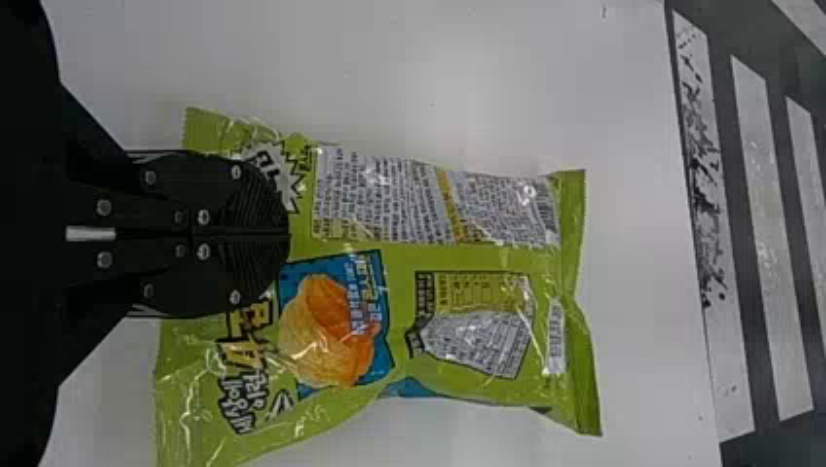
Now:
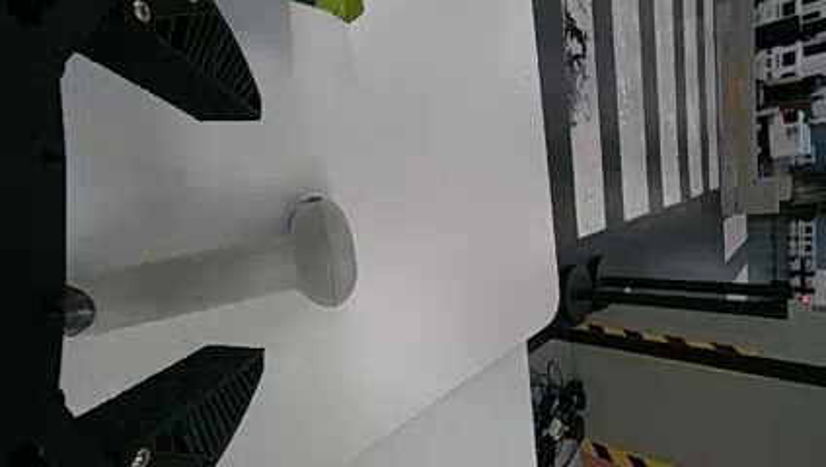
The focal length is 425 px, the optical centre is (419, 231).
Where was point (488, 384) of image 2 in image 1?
out of view
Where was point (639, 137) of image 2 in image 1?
[791, 315]
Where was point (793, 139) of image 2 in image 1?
out of view
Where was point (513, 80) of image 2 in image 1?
[687, 429]
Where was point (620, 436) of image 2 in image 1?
out of view
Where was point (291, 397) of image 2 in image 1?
out of view
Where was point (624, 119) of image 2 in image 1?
[769, 294]
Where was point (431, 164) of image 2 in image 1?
out of view
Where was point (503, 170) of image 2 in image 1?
out of view
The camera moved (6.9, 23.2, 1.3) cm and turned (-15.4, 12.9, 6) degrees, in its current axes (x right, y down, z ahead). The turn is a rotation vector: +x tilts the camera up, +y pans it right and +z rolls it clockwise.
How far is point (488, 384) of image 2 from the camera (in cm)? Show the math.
Same point in image 1: out of view, so can't triangulate
Depth ≈ 50.7 cm
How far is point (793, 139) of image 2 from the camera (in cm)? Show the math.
Same point in image 1: out of view, so can't triangulate
Depth ≈ 685.9 cm
